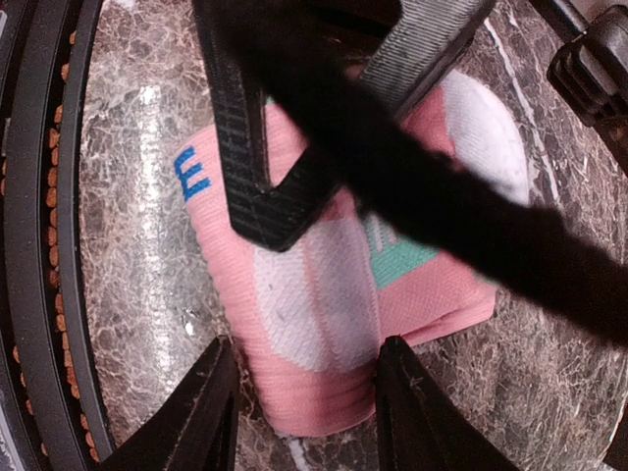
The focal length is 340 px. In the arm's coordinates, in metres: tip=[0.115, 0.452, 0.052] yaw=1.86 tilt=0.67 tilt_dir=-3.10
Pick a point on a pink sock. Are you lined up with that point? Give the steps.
Pink sock: pixel (312, 309)
Where the gripper would land if lowered straight down: (308, 356)
Error right in the picture ≈ 0.001 m
Error up in the picture ≈ 0.012 m
Picture right, in the arm's axes = (cos(yaw), sin(yaw)) = (cos(1.86), sin(1.86)) = (-0.285, 0.958)
Picture up, in the arm's axes = (-sin(yaw), cos(yaw)) = (-0.958, -0.285)
Move = error right × picture right + error up × picture up = 0.001 × (-0.285, 0.958) + 0.012 × (-0.958, -0.285) = (-0.012, -0.002) m
Target = tip + move = (0.115, 0.452) + (-0.012, -0.002) = (0.103, 0.450) m
Length of the move = √((-0.012)² + (-0.002)²) = 0.012 m
Lined up (within 0.02 m)? 0.012 < 0.02, so yes
